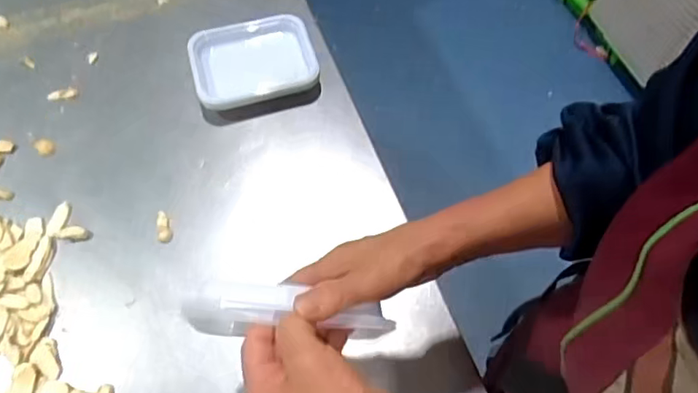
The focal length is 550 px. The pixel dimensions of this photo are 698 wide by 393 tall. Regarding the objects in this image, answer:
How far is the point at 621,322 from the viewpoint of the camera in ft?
0.797

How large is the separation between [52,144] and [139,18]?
206 mm

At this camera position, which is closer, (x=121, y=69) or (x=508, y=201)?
(x=508, y=201)

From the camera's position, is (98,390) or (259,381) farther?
(98,390)

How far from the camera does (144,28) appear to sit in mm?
732

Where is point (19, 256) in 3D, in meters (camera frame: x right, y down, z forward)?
(-0.343, 0.062, 0.590)

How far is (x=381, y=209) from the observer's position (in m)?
0.607

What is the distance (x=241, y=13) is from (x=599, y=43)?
1286 mm

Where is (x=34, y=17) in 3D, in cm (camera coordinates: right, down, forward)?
(-41.6, -23.7, 73.6)

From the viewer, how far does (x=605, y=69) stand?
1.602 m

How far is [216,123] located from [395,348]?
1.106 feet

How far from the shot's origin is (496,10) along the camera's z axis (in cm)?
169.5

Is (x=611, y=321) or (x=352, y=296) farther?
(x=352, y=296)

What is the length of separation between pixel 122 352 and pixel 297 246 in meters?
0.199

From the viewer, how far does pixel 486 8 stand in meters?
1.694

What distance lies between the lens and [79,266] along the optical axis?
590 millimetres

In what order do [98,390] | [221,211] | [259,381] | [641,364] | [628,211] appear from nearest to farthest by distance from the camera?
[641,364], [628,211], [259,381], [98,390], [221,211]

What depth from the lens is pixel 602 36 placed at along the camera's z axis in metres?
1.644

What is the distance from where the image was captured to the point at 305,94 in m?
0.677

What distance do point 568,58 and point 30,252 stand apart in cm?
152.4

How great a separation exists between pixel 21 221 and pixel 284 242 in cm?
28.9

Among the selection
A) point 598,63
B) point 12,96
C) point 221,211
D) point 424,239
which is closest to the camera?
point 424,239

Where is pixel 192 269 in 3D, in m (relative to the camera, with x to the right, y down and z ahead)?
(-0.165, 0.076, 0.591)
